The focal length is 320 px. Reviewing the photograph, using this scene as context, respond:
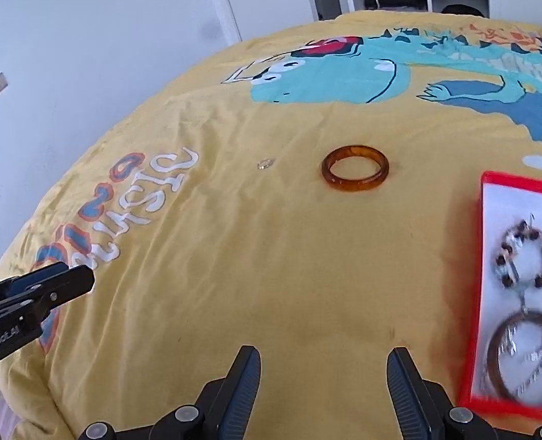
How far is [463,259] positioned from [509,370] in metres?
0.100

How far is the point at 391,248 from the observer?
256 millimetres

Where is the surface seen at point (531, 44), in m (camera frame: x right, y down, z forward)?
(0.665, -0.539, 0.548)

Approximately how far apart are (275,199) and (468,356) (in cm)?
25.4

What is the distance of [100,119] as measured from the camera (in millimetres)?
1517

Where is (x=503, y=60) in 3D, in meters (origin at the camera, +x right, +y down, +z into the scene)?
(0.475, -0.383, 0.488)

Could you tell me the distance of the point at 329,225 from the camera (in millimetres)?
300

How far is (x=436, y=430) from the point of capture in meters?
0.058

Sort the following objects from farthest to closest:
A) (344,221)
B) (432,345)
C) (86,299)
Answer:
(86,299) → (344,221) → (432,345)

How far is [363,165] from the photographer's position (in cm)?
34.7

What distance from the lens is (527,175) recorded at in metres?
0.258

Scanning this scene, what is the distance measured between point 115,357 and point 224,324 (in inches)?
4.82

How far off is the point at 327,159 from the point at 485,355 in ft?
0.890

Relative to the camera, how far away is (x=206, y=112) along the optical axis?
0.618 meters

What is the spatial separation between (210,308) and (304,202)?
14.7cm

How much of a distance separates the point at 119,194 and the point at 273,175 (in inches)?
10.95

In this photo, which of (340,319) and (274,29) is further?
(274,29)

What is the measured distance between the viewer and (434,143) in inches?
13.31

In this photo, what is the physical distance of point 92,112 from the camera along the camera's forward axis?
4.814 ft

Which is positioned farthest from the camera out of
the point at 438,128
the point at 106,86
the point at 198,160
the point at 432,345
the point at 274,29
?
the point at 274,29

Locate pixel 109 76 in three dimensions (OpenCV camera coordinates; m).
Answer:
(-0.942, -0.849, 1.509)

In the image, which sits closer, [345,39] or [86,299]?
[86,299]
